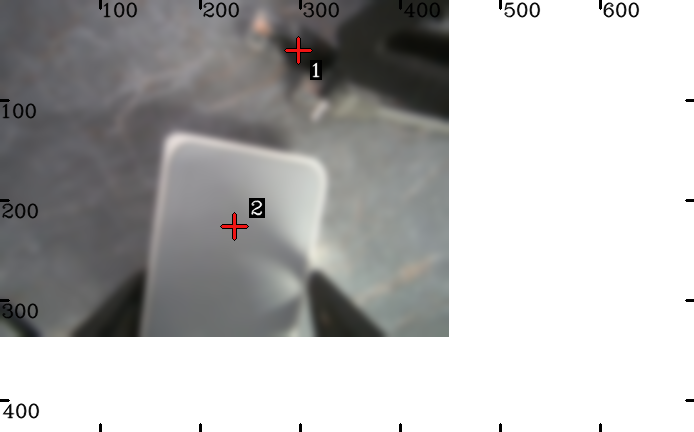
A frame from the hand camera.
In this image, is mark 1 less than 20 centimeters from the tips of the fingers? Yes.
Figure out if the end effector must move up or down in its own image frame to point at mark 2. Up.
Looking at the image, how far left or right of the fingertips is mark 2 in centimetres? Right by 0.5 centimeters.
